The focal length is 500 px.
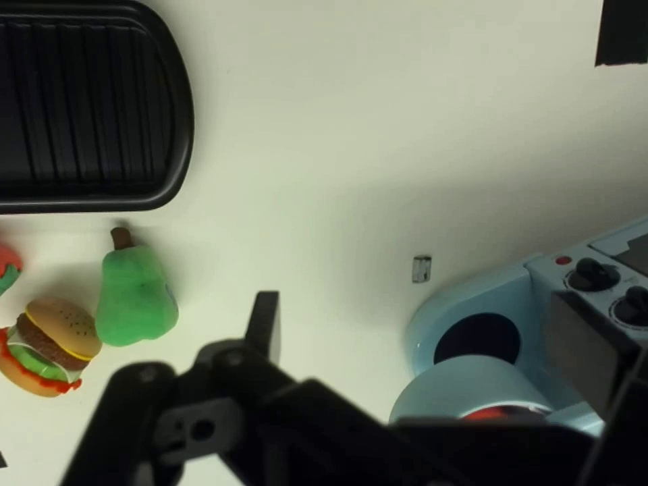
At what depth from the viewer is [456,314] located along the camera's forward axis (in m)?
0.45

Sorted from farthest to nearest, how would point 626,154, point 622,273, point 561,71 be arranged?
point 626,154
point 561,71
point 622,273

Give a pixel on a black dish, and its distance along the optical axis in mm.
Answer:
(36, 107), 369 mm

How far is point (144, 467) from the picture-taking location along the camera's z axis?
84mm

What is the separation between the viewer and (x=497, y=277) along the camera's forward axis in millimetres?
459

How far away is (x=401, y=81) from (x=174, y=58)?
0.18 meters

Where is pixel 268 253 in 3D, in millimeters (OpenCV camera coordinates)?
(-51, 10, 449)

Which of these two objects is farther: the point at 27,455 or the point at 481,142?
the point at 27,455

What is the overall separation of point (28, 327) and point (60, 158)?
134 millimetres

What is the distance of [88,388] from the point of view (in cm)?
46.9

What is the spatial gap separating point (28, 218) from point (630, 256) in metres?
0.50

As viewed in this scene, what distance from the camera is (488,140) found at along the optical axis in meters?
0.45

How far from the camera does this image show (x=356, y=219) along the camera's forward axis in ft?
1.48

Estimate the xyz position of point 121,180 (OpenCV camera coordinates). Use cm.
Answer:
(-16.3, -5.0, 39.4)

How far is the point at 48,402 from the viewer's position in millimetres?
470

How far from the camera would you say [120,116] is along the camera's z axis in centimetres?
37.9

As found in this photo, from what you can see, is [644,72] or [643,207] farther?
[643,207]

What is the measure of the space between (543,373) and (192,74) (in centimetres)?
41.7

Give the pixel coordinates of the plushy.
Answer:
(485, 414)
